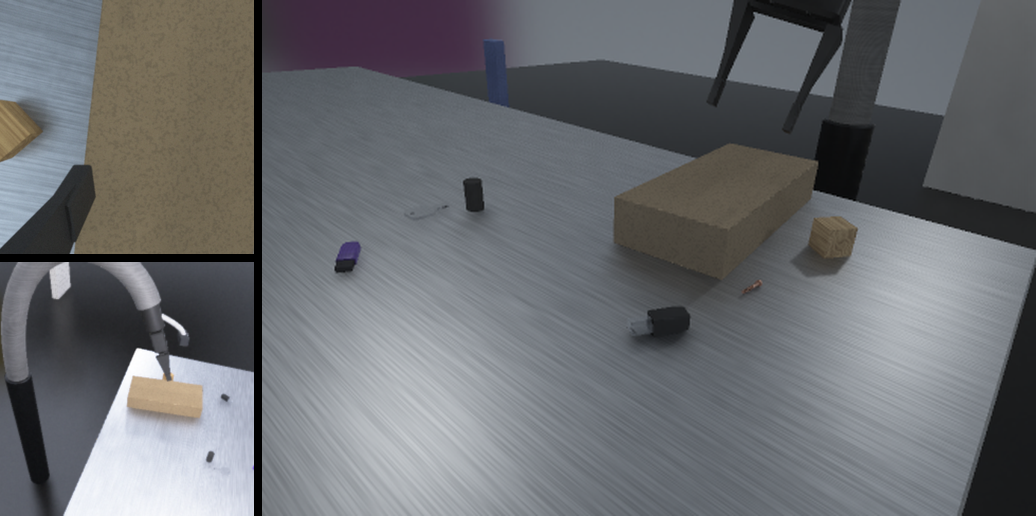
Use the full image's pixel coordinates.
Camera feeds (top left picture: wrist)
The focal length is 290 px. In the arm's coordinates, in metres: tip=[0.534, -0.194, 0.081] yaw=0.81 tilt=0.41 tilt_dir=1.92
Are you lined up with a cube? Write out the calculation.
Cube: at (2, 130)
Going straight down, the gripper lands at: (161, 160)
Gap right in the picture ≈ -0.097 m
Gap up in the picture ≈ 0.017 m
Picture right, in the arm's axes = (cos(yaw), sin(yaw)) = (cos(0.81), sin(0.81)) = (0.689, 0.724)
Picture up, in the arm's axes = (-sin(yaw), cos(yaw)) = (-0.724, 0.689)
Move = gap right × picture right + gap up × picture up = -0.097 × (0.689, 0.724) + 0.017 × (-0.724, 0.689) = (-0.079, -0.059) m
New position = tip + move = (0.534, -0.194) + (-0.079, -0.059) = (0.455, -0.253) m
Distance to move = √((-0.079)² + (-0.059)²) = 0.099 m
Lined up (within 0.02 m)? 0.099 ≥ 0.02, so no
